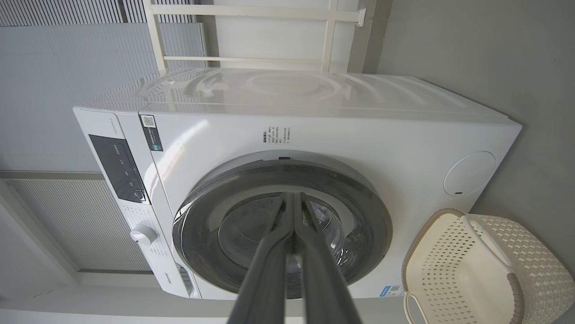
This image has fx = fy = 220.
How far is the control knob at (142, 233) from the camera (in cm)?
49.7
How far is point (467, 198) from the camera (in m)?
0.45
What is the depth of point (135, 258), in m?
1.68
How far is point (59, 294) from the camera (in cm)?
154.1
